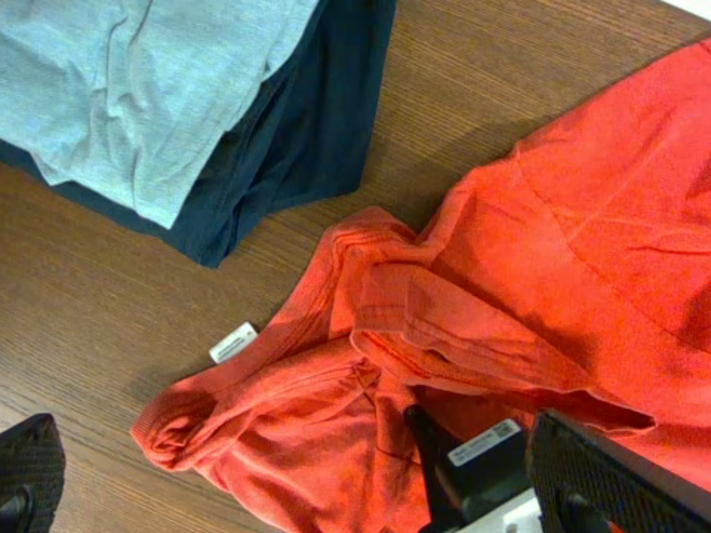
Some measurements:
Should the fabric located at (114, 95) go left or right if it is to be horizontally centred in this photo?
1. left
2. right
2. right

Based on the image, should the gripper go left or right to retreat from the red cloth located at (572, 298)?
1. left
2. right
1. left

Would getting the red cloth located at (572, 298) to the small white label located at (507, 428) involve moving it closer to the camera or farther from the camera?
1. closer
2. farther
1. closer

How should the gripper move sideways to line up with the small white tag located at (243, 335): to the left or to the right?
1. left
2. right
1. left

